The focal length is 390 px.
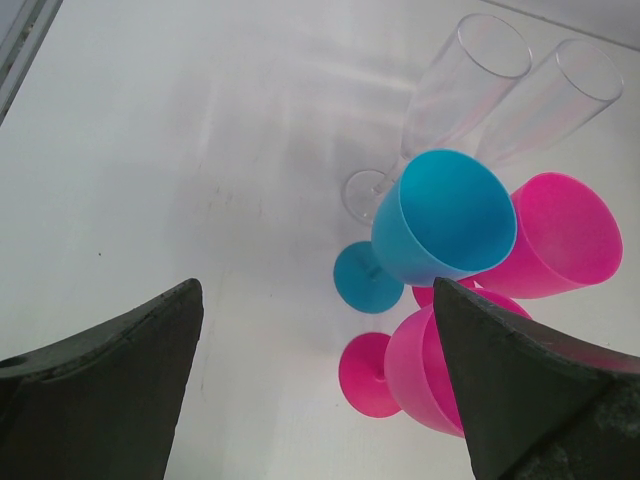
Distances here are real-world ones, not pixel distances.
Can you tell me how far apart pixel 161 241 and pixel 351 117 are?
0.257 meters

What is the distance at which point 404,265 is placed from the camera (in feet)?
0.829

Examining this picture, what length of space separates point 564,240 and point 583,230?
0.015 metres

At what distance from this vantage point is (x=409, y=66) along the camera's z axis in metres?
0.518

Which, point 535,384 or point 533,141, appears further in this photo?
point 533,141

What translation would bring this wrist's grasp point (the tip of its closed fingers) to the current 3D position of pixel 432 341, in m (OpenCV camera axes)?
(0.065, 0.040, 0.075)

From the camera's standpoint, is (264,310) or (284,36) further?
(284,36)

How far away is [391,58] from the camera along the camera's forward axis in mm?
516

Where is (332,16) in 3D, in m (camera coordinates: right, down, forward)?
(0.013, -0.301, 0.519)

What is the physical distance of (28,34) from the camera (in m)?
0.407

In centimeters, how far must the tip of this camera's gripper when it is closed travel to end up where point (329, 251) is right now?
24.3

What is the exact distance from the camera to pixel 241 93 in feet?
1.429

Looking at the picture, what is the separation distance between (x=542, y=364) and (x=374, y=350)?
29.8 cm

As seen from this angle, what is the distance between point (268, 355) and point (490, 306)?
0.861 feet

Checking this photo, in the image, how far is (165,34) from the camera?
1.445 ft

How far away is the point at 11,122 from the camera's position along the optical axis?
36.0cm

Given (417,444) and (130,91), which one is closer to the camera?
(417,444)

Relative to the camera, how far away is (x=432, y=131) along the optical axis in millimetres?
290

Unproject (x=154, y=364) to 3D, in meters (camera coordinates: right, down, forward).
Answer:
(-0.046, 0.034, 0.106)

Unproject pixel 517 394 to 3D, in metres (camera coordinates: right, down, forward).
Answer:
(0.044, 0.035, 0.087)

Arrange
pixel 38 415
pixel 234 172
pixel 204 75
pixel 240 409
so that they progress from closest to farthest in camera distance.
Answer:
1. pixel 38 415
2. pixel 240 409
3. pixel 234 172
4. pixel 204 75

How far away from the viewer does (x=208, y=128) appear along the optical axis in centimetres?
40.9

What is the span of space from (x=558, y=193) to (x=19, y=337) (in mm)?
427

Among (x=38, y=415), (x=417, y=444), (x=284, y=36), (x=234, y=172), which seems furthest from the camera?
(x=284, y=36)

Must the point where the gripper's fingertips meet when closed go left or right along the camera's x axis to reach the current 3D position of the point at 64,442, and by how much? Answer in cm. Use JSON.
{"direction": "left", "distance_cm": 4.5}

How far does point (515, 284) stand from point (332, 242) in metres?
0.178

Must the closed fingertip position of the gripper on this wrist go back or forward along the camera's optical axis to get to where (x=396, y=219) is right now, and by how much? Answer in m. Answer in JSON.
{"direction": "forward", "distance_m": 0.085}
